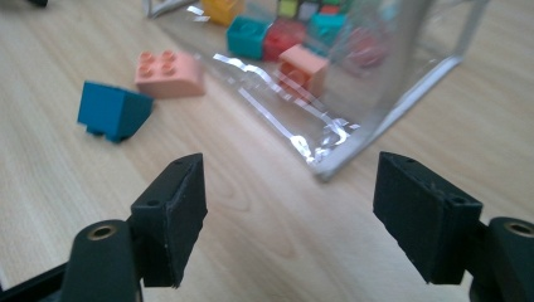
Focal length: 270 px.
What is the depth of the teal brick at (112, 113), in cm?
17.7
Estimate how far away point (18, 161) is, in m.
0.176
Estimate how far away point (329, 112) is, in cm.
21.3
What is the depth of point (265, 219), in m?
0.162
